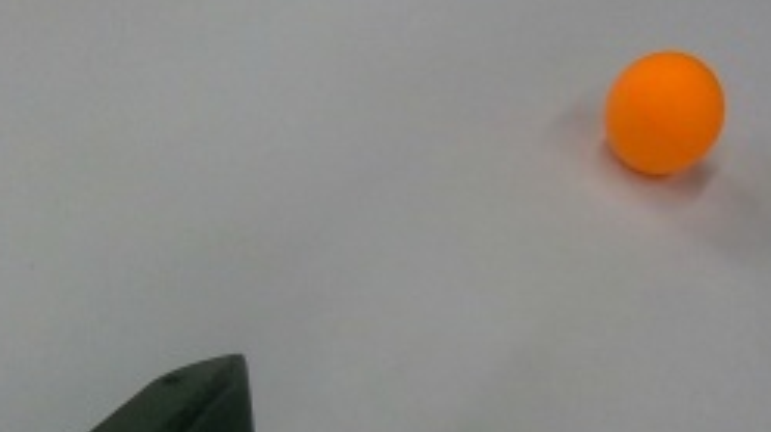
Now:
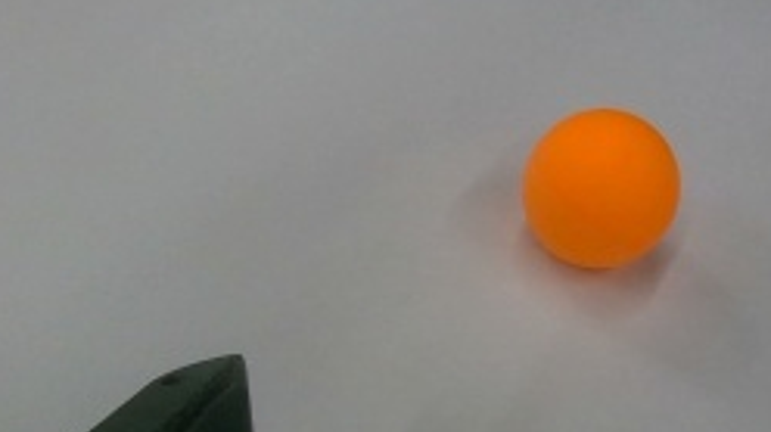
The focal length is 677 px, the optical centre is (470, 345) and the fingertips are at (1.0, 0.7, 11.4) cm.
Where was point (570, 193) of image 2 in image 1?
[643, 113]
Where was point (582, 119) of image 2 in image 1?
[655, 58]
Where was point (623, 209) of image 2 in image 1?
[681, 125]
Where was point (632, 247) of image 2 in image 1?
[687, 155]
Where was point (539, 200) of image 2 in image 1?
[617, 119]
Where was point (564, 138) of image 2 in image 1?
[640, 71]
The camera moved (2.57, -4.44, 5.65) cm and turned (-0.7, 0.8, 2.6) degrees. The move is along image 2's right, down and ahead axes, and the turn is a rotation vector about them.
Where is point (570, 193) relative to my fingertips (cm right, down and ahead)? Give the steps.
In image 1: (643, 113)
Lens distortion: small
With the camera's turn undone = (643, 113) rotated by (0.7, -0.8, -2.6) degrees = (623, 97)
Disparity in y = 97 - 193 = -96 px
Pixels from centre = 97 - 345 = -248 px
Depth = (focal length * move down - pixels from centre * move ahead) / disparity = (677 * (-4.44) - (-248) * 5.65) / (-96) = (-3005.88 - (-1401.2)) / (-96) = -1604.68 / (-96) = 16.7 cm
Right of the camera = (x - centre x) * depth / focal length = (570 - 470) * 16.7 / 677 = 2.5 cm
Down from the camera = (y - centre y) * depth / focal length = (193 - 345) * 16.7 / 677 = -3.7 cm
From the fingertips = (right, down, depth) - fingertips = (2.5, -3.7, 16.7) - (1.0, 0.7, 11.4) = (1.5, -4.4, 5.3) cm
If I closed now, would that point be between the fingertips? no
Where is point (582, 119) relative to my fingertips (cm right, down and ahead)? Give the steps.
In image 1: (655, 58)
Lens distortion: small
With the camera's turn undone = (655, 58) rotated by (0.7, -0.8, -2.6) degrees = (632, 41)
Disparity in y = 41 - 119 = -78 px
Pixels from centre = 41 - 345 = -304 px
Depth = (focal length * move down - pixels from centre * move ahead) / disparity = (677 * (-4.44) - (-304) * 5.65) / (-78) = (-3005.88 - (-1717.6)) / (-78) = -1288.28 / (-78) = 16.5 cm
Right of the camera = (x - centre x) * depth / focal length = (582 - 470) * 16.5 / 677 = 2.7 cm
Down from the camera = (y - centre y) * depth / focal length = (119 - 345) * 16.5 / 677 = -5.5 cm
From the fingertips = (right, down, depth) - fingertips = (2.7, -5.5, 16.5) - (1.0, 0.7, 11.4) = (1.7, -6.2, 5.1) cm
If I closed now, would that point be between the fingertips? no
